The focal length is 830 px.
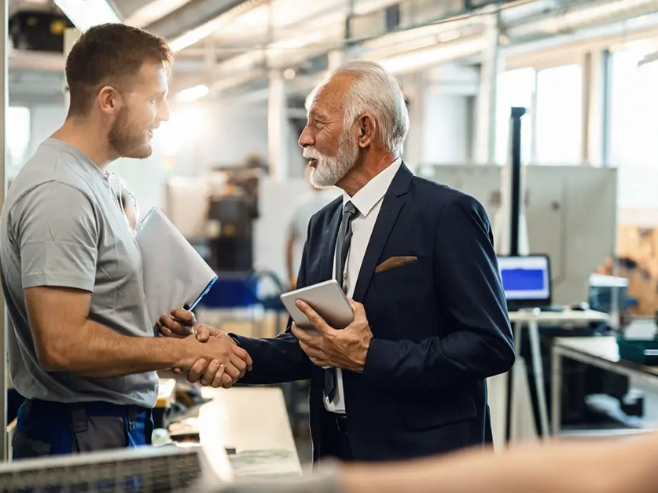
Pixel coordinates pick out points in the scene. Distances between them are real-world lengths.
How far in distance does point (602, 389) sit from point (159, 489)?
5.54 metres

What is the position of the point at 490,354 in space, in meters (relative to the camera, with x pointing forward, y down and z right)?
(1.89, 0.24, 0.36)

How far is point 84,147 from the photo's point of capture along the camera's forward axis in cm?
189

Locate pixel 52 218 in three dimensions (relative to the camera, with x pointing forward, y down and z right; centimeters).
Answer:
(167, -6, -57)

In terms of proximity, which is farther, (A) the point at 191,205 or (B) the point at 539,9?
(A) the point at 191,205

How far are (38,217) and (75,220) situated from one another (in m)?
0.07

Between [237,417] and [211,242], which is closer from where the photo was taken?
[237,417]

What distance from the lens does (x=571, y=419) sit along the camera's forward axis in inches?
232

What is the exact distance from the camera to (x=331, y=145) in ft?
6.93

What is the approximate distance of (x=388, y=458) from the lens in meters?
1.90

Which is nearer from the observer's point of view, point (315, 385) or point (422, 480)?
point (422, 480)

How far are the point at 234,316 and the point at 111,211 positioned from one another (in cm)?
517

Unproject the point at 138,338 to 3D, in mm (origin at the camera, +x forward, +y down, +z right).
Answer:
(1762, 199, -410)

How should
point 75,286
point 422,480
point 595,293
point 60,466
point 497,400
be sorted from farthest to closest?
point 595,293, point 497,400, point 75,286, point 60,466, point 422,480

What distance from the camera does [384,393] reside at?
193 cm

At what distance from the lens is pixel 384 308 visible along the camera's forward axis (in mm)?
1951

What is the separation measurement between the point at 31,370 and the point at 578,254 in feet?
14.8

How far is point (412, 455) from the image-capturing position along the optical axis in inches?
74.6

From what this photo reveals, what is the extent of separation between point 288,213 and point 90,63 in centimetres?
658

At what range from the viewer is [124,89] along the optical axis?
6.24ft

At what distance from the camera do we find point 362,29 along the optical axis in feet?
24.3

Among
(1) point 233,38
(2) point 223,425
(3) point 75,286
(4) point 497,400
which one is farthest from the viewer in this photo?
(1) point 233,38

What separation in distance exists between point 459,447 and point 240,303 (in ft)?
16.5
